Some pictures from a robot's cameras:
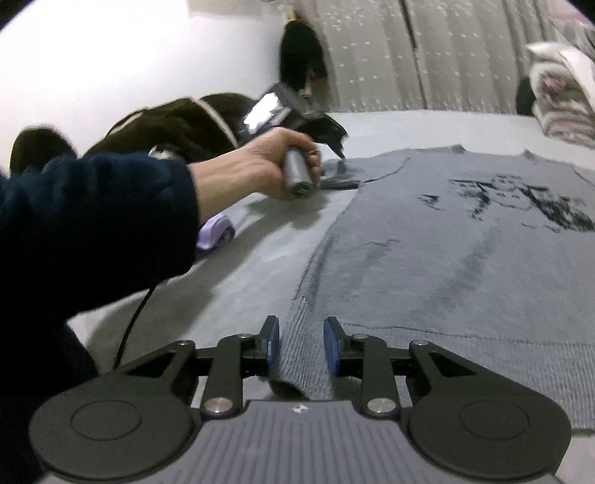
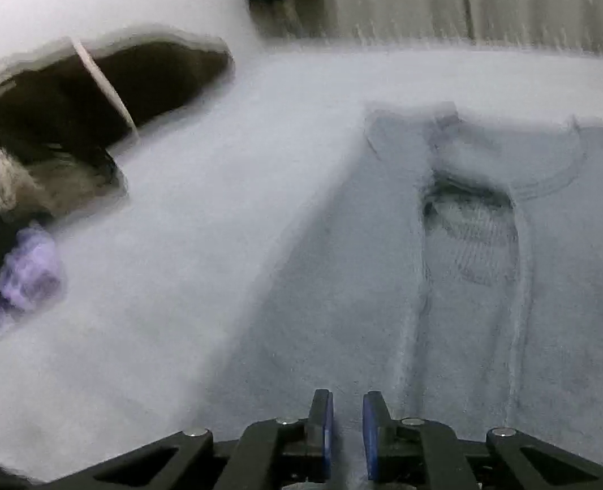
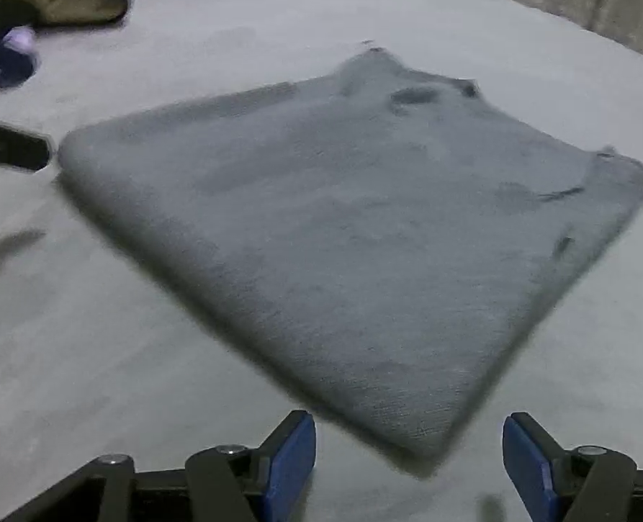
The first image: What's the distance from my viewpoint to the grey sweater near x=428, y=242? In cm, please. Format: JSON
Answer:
{"value_cm": 24.5}
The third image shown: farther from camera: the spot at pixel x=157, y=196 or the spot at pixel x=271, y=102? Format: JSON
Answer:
{"value": "spot at pixel x=271, y=102"}
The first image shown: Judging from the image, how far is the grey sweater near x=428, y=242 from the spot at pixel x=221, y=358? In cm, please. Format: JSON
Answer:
{"value_cm": 22.6}
